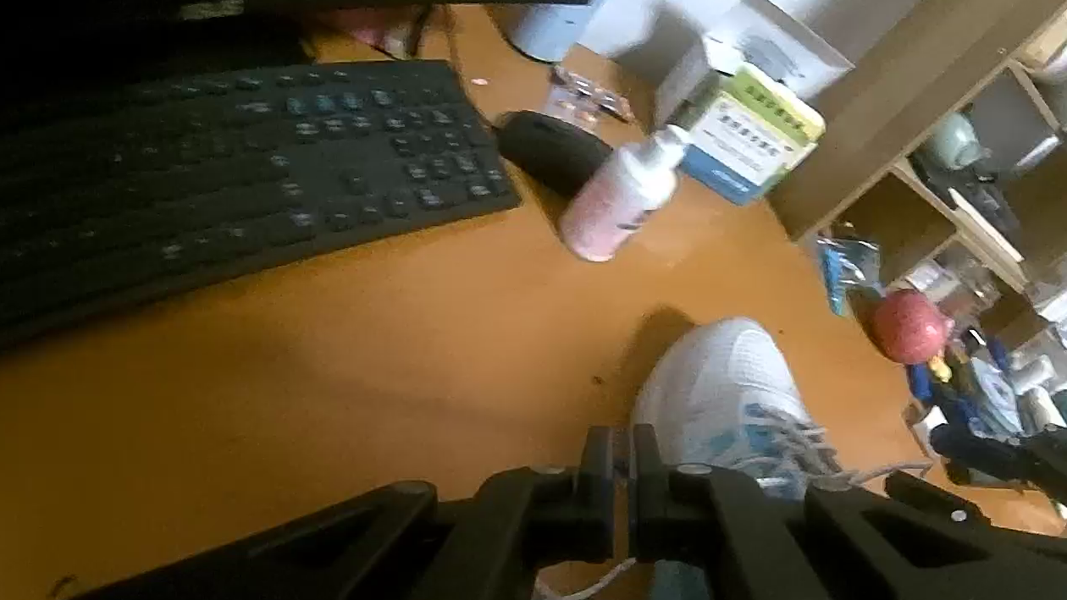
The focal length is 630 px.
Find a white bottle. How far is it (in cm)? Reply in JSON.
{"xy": [636, 179], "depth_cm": 39.2}
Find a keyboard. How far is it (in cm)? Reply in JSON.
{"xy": [80, 206], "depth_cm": 21.3}
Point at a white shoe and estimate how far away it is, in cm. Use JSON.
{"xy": [721, 401], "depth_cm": 35.3}
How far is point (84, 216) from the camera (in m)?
0.21
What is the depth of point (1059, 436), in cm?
27.4
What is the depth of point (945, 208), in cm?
61.3
